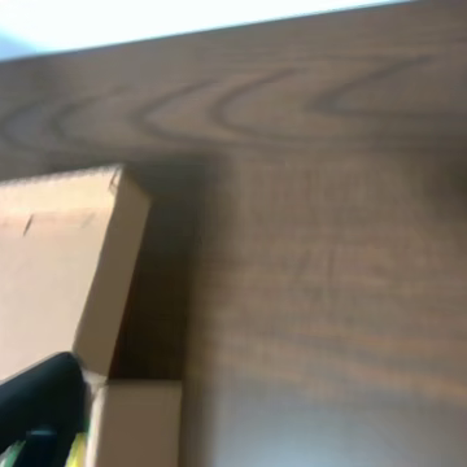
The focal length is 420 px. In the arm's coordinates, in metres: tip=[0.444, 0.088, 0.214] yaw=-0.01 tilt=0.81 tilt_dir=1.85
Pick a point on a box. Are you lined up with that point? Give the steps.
Box: pixel (1, 278)
Going straight down, the gripper lands at: (373, 383)
Error right in the image ~ -0.255 m
Error up in the image ~ 0.071 m
Image right, in the arm's axes = (cos(yaw), sin(yaw)) = (cos(-0.01), sin(-0.01)) = (1.000, -0.010)
Image up, in the arm's axes = (-sin(yaw), cos(yaw)) = (0.010, 1.000)
Move = error right * image right + error up * image up = -0.255 * (1.000, -0.010) + 0.071 * (0.010, 1.000) = (-0.254, 0.074) m
Target = tip + move = (0.444, 0.088) + (-0.254, 0.074) = (0.190, 0.162) m
Distance to move = sqrt((-0.254)**2 + 0.074**2) = 0.265 m
Lined up (within 0.02 m)? 0.265 >= 0.02, so no
